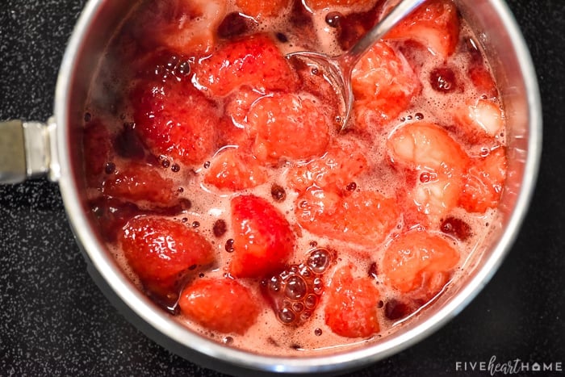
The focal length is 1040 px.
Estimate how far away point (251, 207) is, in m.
0.392
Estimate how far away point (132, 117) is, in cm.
40.0
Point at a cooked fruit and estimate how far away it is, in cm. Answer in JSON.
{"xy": [259, 238], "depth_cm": 38.4}
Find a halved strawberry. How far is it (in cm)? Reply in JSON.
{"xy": [348, 215], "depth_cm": 39.6}
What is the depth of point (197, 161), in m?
0.399
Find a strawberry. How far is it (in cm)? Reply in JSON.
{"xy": [174, 118], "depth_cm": 39.6}
